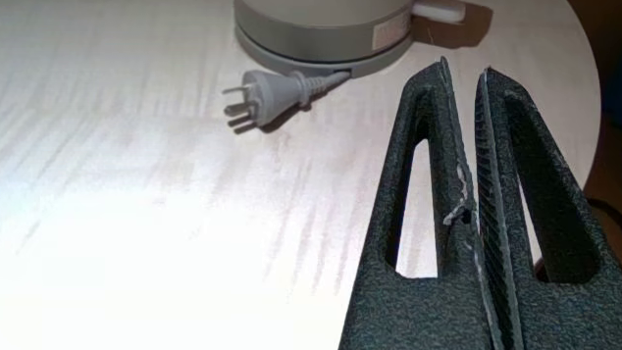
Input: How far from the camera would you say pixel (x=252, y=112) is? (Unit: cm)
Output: approx. 42.0 centimetres
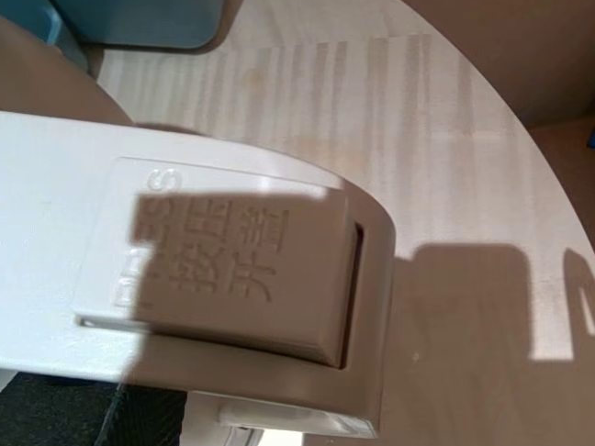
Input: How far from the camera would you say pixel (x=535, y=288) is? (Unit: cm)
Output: approx. 22.8 centimetres
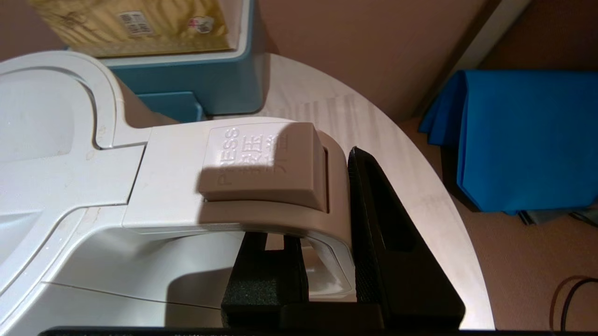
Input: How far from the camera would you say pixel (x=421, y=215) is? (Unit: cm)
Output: approx. 27.4 centimetres
